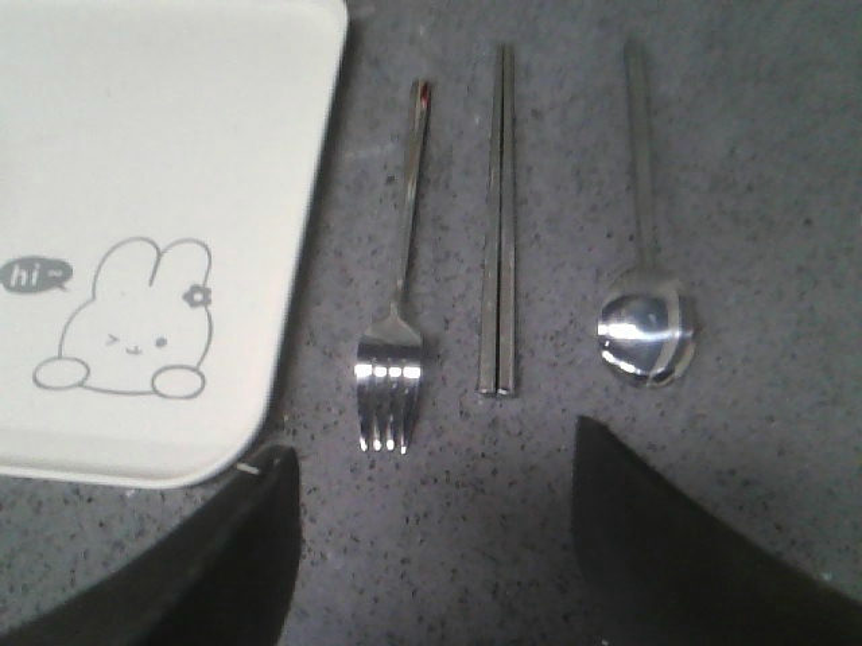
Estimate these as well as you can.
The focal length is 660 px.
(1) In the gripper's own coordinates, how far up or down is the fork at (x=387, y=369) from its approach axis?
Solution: down 40 mm
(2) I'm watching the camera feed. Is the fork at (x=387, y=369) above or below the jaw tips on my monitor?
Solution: above
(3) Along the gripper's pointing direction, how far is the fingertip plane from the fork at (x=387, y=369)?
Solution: 131 mm
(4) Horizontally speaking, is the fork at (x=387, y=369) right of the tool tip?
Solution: no
